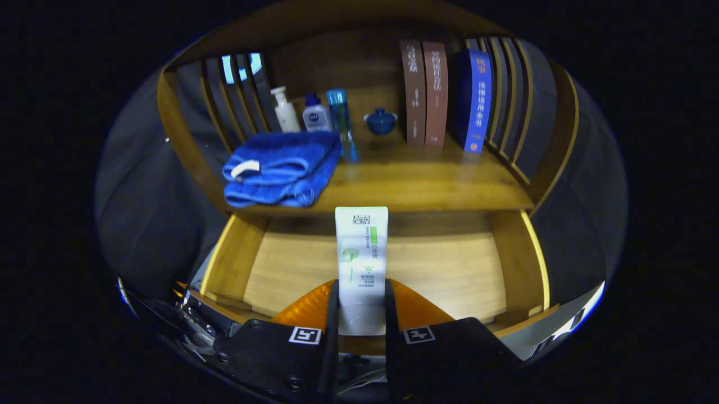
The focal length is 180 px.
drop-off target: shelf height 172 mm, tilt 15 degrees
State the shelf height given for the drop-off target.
172 mm
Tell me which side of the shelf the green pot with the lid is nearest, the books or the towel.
The lidded pot on the shelf is blue, not green, and it sits between the towel and the books, closer to the books.
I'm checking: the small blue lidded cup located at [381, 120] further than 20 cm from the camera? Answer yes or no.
yes
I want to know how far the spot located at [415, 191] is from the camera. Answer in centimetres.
24.9 cm
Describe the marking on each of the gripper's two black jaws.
a black and white square tag
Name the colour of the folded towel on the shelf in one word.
Blue
